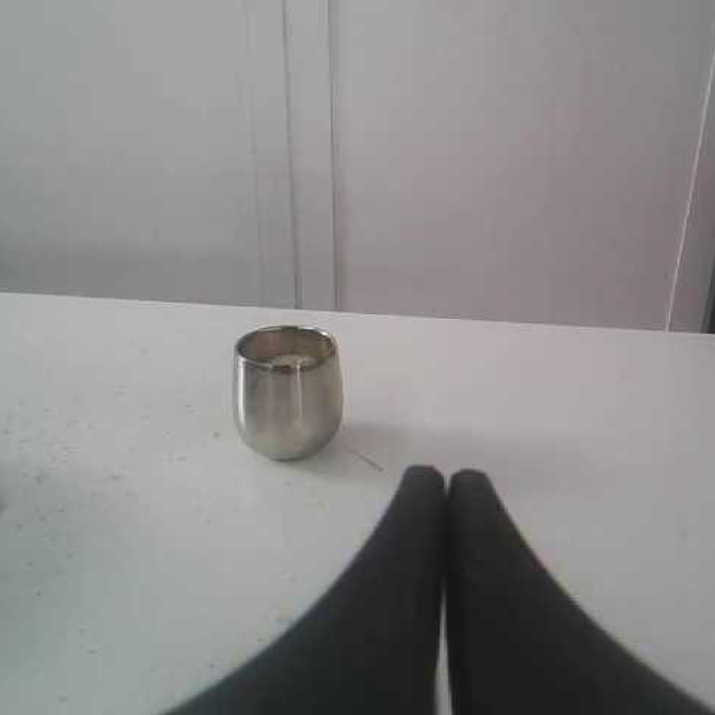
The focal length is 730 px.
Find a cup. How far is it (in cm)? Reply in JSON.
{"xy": [288, 389], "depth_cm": 49.3}
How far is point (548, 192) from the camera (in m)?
0.99
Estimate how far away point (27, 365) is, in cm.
66.8
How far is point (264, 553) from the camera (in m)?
0.44
